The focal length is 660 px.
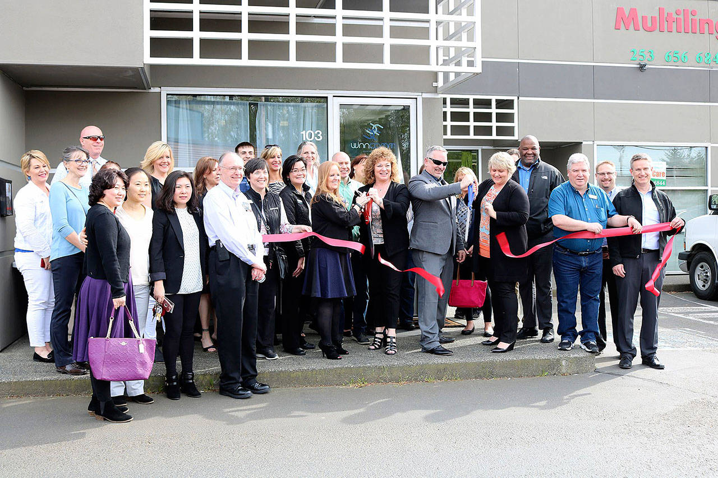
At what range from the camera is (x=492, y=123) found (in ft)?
43.5

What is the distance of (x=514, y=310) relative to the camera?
6.87m

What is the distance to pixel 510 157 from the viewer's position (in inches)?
274

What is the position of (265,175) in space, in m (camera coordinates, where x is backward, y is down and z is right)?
(-6.16, -0.59, -0.88)

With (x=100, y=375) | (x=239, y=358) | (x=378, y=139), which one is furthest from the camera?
(x=378, y=139)

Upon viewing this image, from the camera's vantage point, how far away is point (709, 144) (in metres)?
14.1

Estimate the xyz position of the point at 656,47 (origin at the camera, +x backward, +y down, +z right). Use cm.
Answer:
(-1382, -403, 626)

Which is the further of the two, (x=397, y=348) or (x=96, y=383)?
(x=397, y=348)

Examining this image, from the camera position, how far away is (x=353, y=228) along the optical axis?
24.0 ft

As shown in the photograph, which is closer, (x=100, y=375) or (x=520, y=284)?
(x=100, y=375)

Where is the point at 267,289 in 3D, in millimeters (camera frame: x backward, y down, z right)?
(-6359, 495, -884)

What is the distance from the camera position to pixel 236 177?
18.3ft

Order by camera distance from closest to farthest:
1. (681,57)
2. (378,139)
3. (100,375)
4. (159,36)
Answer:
(100,375)
(159,36)
(378,139)
(681,57)

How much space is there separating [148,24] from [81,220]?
2966 millimetres

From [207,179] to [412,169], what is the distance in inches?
173

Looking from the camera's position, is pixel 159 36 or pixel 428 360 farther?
pixel 159 36

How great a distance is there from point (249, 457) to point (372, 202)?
323 cm

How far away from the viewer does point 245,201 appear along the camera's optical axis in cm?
574

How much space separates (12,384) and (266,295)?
2345 mm

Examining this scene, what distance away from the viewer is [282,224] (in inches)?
258

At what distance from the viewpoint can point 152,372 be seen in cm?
603

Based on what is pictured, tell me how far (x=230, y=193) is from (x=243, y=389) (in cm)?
171

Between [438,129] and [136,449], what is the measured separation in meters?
6.97
